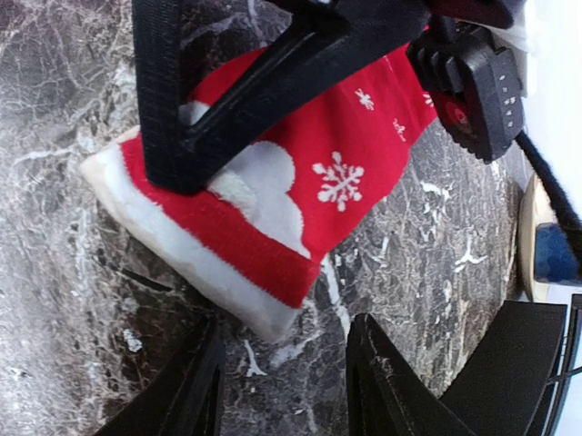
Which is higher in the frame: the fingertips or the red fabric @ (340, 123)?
the red fabric @ (340, 123)

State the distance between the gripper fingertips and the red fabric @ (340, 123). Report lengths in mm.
~82 mm

